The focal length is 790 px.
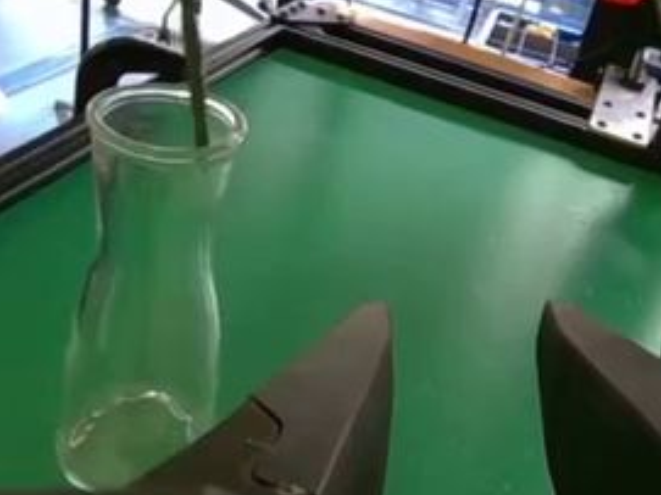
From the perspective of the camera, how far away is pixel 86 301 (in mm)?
277

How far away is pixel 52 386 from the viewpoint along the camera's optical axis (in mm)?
339

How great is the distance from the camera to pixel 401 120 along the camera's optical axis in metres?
0.616

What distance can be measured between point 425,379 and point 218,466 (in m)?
0.324

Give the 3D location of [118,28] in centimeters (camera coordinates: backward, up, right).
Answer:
(-280.8, 77.7, -74.2)

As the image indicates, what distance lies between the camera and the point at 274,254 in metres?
0.439

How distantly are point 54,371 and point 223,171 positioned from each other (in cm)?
14.6

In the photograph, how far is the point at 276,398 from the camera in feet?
0.252

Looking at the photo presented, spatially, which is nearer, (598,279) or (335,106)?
(598,279)

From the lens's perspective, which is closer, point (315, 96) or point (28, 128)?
point (315, 96)

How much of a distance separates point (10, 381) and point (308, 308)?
141mm

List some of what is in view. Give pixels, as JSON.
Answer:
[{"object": "clear glass vase", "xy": [150, 291]}]

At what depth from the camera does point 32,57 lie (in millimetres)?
2541

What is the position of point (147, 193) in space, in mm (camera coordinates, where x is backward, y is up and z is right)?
(-241, 16, -54)

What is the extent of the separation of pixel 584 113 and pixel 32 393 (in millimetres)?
512

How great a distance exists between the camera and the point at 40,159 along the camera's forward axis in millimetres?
456

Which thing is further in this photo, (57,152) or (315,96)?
(315,96)

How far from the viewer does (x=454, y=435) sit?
1.160 ft
